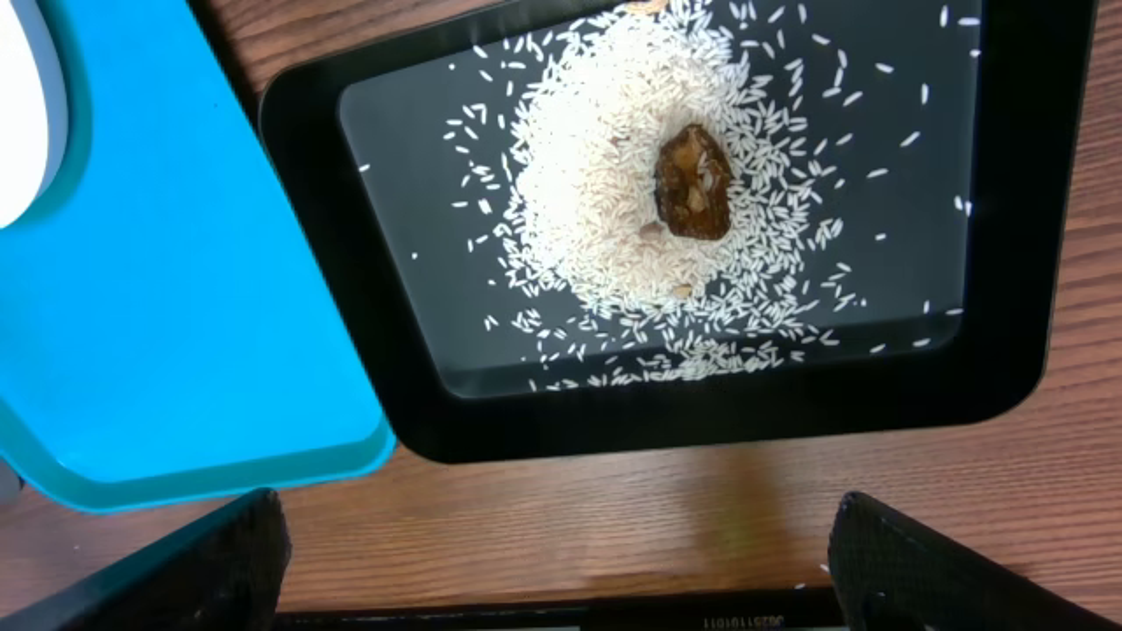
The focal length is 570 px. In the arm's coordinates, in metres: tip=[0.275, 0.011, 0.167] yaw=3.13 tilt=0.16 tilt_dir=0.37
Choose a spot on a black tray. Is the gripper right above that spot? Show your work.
Black tray: pixel (952, 384)
Where the gripper would land: (619, 210)
Error right in the picture ~ 0.147 m
Error up in the picture ~ -0.063 m
Picture right, in the arm's axes = (cos(yaw), sin(yaw)) = (cos(3.13), sin(3.13)) = (-1.000, 0.012)
Picture up, in the arm's axes = (-sin(yaw), cos(yaw)) = (-0.012, -1.000)
Move = error right * picture right + error up * picture up = 0.147 * (-1.000, 0.012) + (-0.063) * (-0.012, -1.000) = (-0.146, 0.065) m
Target = tip + move = (0.275, 0.011) + (-0.146, 0.065) = (0.129, 0.076) m
Length of the move = sqrt((-0.146)**2 + 0.065**2) = 0.160 m
Lined up (within 0.02 m)? 0.160 >= 0.02, so no
